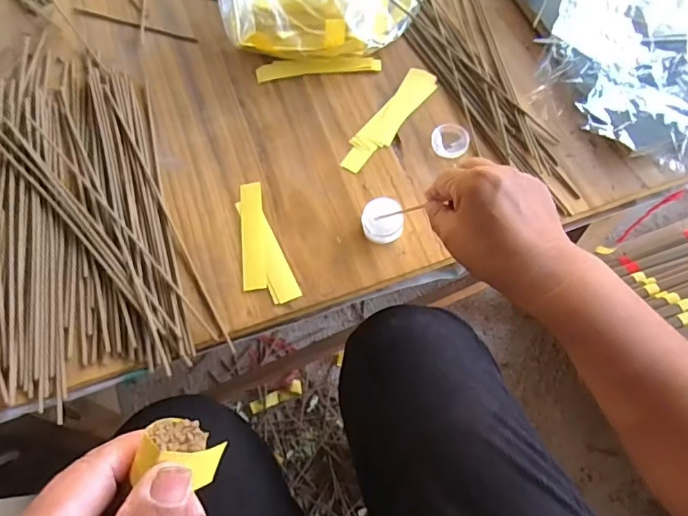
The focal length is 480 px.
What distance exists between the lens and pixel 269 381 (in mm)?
817

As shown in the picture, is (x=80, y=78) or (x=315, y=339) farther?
(x=315, y=339)

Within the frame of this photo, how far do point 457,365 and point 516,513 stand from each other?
0.117 m

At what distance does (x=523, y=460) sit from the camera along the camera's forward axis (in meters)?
0.373

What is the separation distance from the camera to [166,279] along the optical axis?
432mm

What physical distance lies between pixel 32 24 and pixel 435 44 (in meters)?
0.467

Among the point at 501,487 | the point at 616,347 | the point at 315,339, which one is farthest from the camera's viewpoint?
the point at 315,339

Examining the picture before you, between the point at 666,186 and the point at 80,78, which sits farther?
the point at 80,78

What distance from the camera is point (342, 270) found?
1.417 ft

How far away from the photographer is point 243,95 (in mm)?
530

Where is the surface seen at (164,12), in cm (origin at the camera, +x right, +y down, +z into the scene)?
(-21.2, -29.2, 59.2)

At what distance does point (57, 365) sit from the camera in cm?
40.5

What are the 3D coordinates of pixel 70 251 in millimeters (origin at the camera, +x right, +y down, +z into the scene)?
(-242, -6, 450)

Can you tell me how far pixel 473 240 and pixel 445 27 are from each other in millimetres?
363

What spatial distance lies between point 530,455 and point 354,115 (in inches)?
14.36

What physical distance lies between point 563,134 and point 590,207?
8.5 centimetres

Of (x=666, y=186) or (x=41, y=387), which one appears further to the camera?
(x=666, y=186)

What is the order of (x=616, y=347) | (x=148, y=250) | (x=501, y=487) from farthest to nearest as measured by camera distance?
(x=148, y=250) → (x=501, y=487) → (x=616, y=347)

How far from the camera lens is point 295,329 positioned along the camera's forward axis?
868mm

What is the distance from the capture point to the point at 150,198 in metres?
0.469

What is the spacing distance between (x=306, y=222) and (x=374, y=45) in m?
0.224

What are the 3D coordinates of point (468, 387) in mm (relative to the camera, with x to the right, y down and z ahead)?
(103, 107, 392)

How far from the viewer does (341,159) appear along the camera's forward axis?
48.5cm
